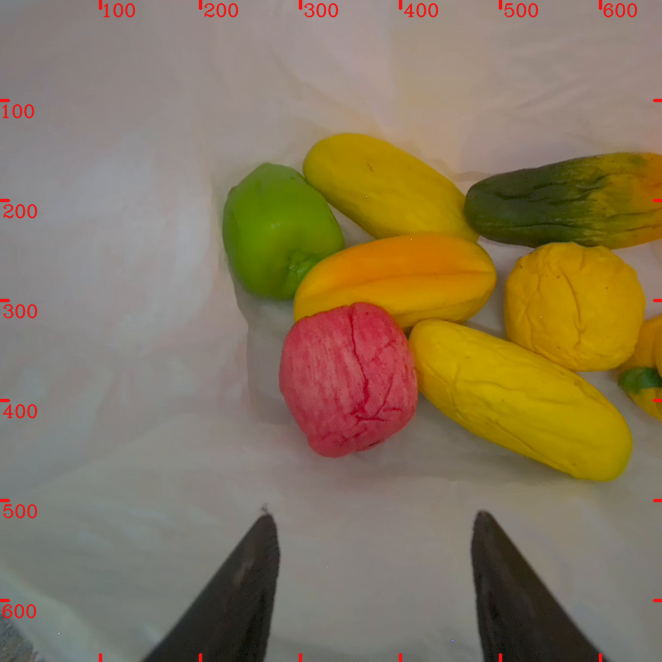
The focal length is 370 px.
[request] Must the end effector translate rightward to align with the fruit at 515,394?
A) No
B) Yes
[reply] B
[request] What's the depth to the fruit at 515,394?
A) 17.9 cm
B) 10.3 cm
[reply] A
